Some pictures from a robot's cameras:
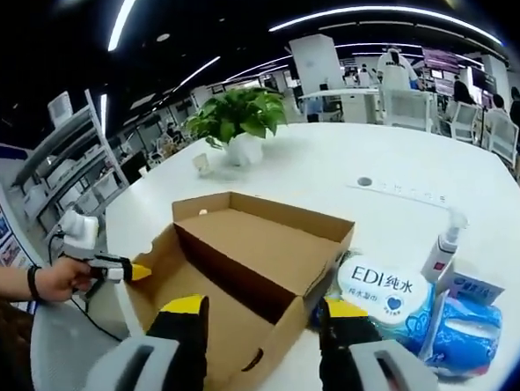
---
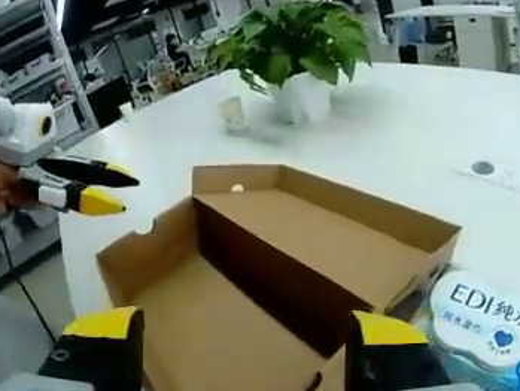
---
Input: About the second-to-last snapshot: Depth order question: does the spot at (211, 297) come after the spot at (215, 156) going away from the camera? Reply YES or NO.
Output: NO
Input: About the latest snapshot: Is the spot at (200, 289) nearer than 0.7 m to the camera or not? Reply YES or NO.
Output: YES
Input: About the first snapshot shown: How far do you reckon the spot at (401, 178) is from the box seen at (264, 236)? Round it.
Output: 0.39 m
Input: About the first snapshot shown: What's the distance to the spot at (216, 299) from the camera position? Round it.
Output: 0.26 m
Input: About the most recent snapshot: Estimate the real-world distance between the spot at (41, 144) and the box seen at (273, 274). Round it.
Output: 0.30 m
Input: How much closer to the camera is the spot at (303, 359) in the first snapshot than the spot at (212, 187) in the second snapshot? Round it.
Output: 0.27 m
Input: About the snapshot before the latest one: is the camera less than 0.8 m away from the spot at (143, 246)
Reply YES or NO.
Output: YES
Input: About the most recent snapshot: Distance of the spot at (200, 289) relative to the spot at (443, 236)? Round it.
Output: 0.29 m
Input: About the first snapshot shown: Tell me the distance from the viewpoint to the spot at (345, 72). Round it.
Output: 3.93 m
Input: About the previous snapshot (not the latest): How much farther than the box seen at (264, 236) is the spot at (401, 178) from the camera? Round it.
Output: 0.08 m
